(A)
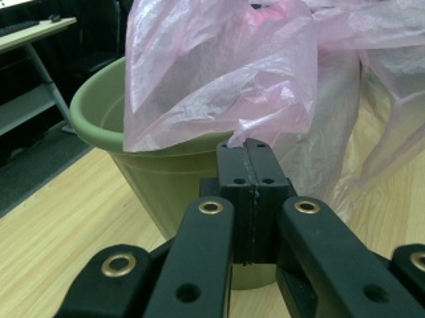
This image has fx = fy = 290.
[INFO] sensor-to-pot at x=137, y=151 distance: 136 millimeters
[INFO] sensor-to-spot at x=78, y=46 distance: 2019 millimeters
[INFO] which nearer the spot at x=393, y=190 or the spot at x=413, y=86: The spot at x=413, y=86
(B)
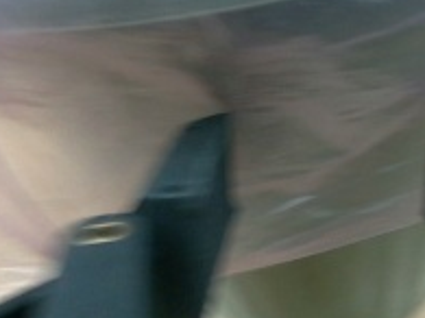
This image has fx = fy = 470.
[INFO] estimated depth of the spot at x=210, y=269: 85 millimeters
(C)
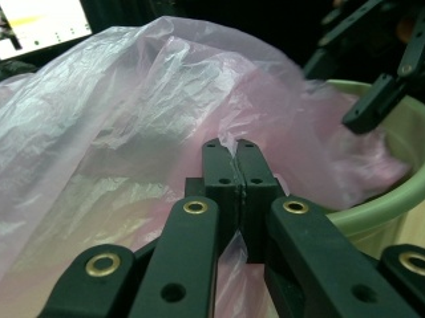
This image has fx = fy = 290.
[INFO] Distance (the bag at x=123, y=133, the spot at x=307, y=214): 118 millimeters
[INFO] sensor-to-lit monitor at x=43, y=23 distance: 1684 millimeters
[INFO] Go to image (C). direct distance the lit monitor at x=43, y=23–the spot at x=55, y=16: 86 millimeters
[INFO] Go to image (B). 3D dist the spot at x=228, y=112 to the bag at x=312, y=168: 26 millimeters
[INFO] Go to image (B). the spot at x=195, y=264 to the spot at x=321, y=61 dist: 43 millimeters
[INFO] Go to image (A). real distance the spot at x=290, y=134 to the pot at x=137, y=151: 74 millimeters
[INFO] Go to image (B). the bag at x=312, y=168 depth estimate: 110 millimeters
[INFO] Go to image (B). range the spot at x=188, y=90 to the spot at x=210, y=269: 35 millimeters
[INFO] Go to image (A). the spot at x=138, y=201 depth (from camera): 414 millimeters
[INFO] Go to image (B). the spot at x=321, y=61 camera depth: 86 millimeters
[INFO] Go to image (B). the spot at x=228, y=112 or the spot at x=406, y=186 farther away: The spot at x=406, y=186
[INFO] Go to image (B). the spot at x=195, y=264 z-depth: 80 millimeters
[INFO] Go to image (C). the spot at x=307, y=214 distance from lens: 72 millimeters
